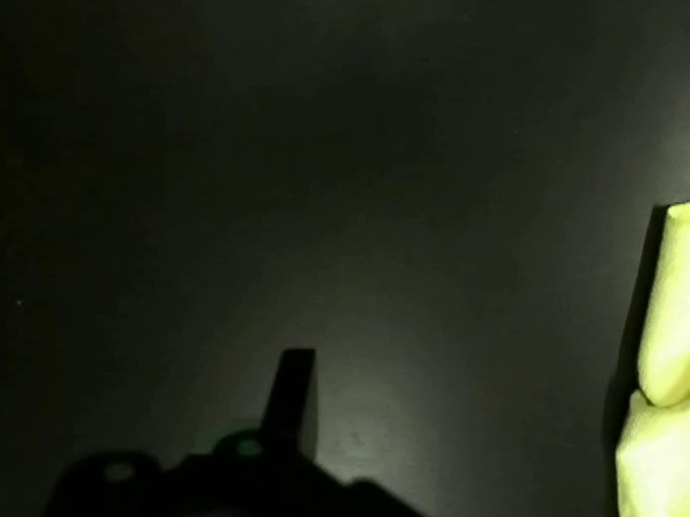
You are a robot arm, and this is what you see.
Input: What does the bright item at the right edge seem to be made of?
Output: Soft fabric, by the look of it
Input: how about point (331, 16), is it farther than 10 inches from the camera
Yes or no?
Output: Yes.
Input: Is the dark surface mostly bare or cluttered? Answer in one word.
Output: Bare
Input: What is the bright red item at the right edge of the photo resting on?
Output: It's yellow-green, not red, and rests on a dark surface.
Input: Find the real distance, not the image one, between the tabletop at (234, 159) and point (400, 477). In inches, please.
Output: 10.8 inches.
